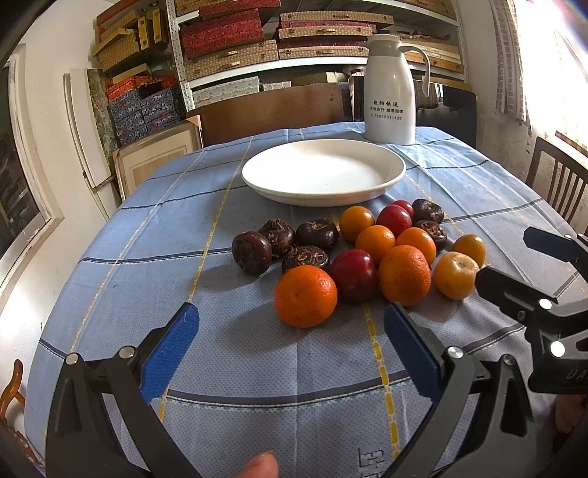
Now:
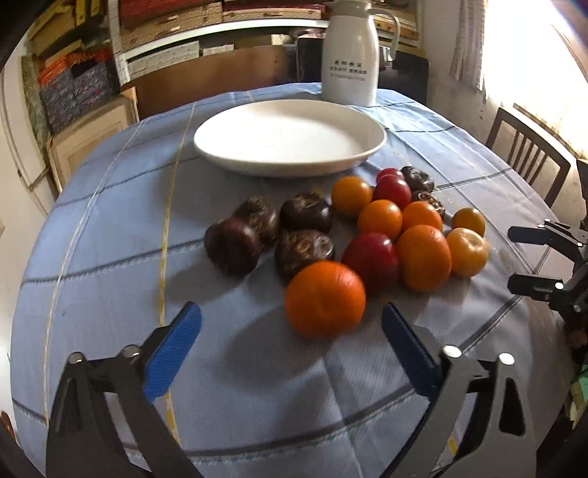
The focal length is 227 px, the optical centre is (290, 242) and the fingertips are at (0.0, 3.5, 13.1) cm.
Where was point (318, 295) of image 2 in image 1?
[296, 292]
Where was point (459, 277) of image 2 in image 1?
[449, 299]
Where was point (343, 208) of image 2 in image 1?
[348, 232]
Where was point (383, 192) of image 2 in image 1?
[383, 220]
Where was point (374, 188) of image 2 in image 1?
[377, 216]
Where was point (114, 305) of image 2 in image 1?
[157, 285]
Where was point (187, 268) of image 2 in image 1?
[219, 266]
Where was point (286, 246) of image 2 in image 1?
[290, 256]
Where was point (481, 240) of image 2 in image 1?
[475, 264]
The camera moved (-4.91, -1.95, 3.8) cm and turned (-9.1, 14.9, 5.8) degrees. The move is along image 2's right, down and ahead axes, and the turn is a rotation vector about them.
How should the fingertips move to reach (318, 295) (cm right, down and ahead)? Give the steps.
Match in image 1: (296, 292)
Lens distortion: small
With the camera's turn undone = (296, 292) rotated by (9.1, -14.9, -5.8) degrees = (240, 258)
Parallax in x = 240 - 318 = -78 px
Pixels from centre = 240 - 290 = -50 px
Depth = (focal length × move right - pixels from centre × move ahead) / parallax = (227 × (-4.91) - (-50) × 3.8) / (-78) = (-1114.57 - (-190)) / (-78) = -924.57 / (-78) = 11.9 cm
Right of the camera ≈ 1.5 cm
Down from the camera ≈ 2.9 cm
Offset = (right, down, depth) - fingertips = (1.5, 2.9, 11.9) - (0.0, 3.5, 13.1) = (1.5, -0.6, -1.2) cm
Between the fingers? yes
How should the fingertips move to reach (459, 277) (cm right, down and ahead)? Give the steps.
Match in image 1: (449, 299)
Lens distortion: too large to triangulate
Depth ≈ 15.0 cm
Right of the camera ≈ 14.3 cm
Down from the camera ≈ 3.0 cm
Offset = (right, down, depth) - fingertips = (14.3, 3.0, 15.0) - (0.0, 3.5, 13.1) = (14.3, -0.5, 1.9) cm
Between the fingers? no
